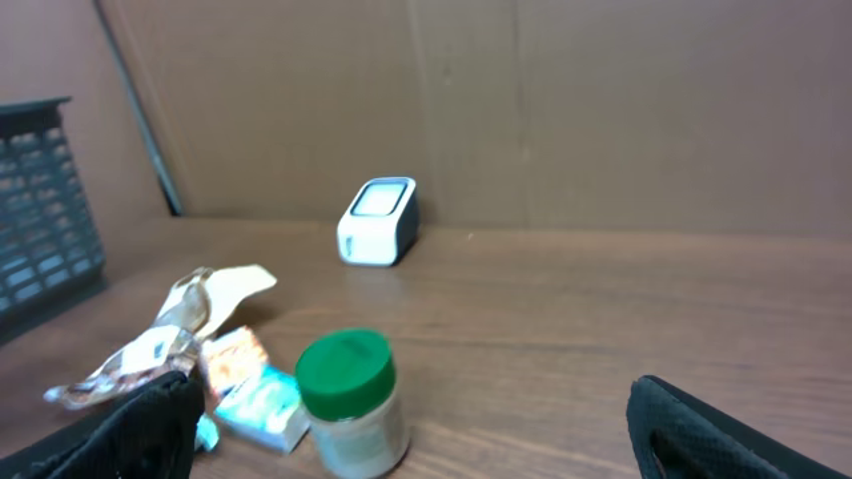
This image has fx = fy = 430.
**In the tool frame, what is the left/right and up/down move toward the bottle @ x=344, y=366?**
Shift 0.052m to the left and 0.123m down.

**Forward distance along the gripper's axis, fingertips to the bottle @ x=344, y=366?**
Something like 0.149m.

